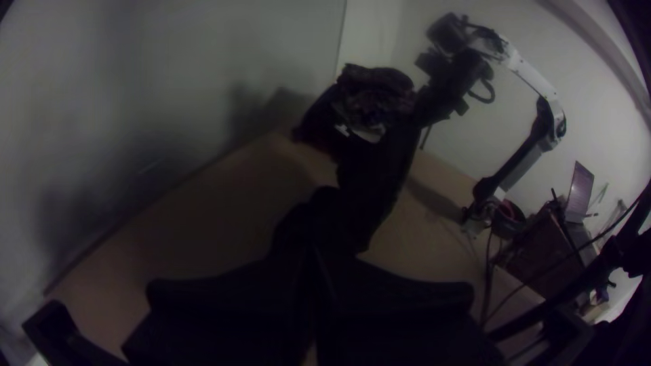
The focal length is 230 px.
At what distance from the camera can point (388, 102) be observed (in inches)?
22.22

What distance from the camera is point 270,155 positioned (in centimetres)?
66.3

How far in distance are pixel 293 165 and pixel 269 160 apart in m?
0.07

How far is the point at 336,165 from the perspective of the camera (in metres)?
0.66

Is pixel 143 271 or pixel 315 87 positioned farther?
pixel 315 87

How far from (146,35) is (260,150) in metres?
0.46

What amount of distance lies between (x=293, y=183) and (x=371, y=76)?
362 millimetres

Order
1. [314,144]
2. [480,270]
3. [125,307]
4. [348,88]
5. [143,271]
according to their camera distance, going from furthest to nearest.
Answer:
[314,144] → [348,88] → [480,270] → [143,271] → [125,307]

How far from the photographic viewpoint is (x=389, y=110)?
0.58 m

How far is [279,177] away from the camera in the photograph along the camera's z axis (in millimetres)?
597

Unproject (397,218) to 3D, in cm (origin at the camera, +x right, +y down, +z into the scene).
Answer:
(21.4, 7.6, 53.9)

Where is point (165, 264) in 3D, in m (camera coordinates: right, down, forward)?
(-0.282, 0.152, 0.380)

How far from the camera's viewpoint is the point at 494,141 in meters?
1.35

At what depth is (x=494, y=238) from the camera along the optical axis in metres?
0.51

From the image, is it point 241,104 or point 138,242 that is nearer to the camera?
point 138,242

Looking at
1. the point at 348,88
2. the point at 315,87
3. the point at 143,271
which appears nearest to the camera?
the point at 143,271

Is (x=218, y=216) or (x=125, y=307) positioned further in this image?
(x=218, y=216)

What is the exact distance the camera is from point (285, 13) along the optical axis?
65.4 cm

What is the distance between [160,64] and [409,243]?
2.405ft

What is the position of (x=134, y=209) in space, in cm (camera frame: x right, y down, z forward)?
(-51.2, 6.3, 54.6)

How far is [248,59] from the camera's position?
2.153 feet

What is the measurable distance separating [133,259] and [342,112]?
0.63 m

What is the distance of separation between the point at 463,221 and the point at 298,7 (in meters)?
0.90
